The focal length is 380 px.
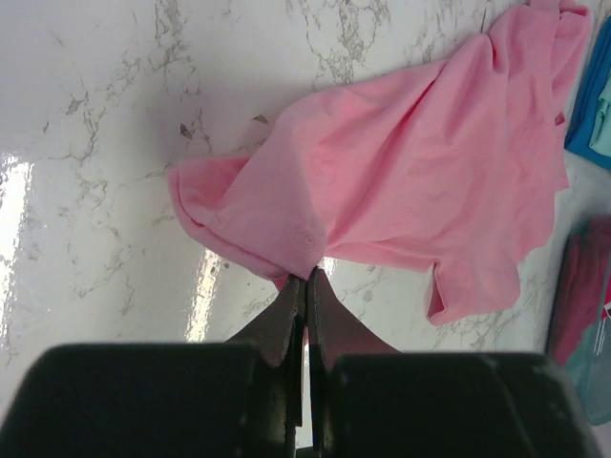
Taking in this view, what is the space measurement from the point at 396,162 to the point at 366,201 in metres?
0.047

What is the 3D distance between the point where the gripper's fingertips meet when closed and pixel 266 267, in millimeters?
17

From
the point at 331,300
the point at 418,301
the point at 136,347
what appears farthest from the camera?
the point at 418,301

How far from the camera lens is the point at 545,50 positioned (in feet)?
1.383

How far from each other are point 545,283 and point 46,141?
0.671m

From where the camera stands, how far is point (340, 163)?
324 millimetres

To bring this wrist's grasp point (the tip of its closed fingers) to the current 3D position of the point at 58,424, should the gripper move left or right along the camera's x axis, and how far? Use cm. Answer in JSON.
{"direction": "left", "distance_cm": 1.9}

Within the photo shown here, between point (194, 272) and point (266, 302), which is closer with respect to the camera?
point (194, 272)

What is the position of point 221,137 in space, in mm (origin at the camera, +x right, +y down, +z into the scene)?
(-71, -73, 294)

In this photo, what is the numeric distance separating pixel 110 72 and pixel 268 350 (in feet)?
0.830

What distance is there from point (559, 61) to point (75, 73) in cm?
48.8

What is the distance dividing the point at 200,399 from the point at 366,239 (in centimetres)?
33.2

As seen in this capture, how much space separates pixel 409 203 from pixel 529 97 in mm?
207

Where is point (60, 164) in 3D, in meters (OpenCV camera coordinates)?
(-0.164, -0.043, 0.243)

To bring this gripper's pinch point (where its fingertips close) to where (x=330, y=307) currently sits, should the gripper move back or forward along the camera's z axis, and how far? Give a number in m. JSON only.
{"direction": "back", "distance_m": 0.045}

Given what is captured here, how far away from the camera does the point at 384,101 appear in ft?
1.138

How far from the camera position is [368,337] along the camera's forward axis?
84 millimetres

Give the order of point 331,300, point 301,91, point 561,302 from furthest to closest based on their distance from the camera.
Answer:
1. point 561,302
2. point 301,91
3. point 331,300

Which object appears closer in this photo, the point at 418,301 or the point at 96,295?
the point at 96,295

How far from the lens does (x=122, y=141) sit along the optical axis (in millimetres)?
259

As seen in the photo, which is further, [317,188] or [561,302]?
[561,302]

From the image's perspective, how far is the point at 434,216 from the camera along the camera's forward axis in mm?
405

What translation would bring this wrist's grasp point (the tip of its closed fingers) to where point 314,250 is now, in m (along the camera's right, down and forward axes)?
(0.003, -0.011, 0.002)

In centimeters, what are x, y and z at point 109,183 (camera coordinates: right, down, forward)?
(-14.1, -3.3, 25.9)

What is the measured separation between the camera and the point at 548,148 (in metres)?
0.463

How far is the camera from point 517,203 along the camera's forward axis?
47.9 cm

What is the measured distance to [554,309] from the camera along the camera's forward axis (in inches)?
24.34
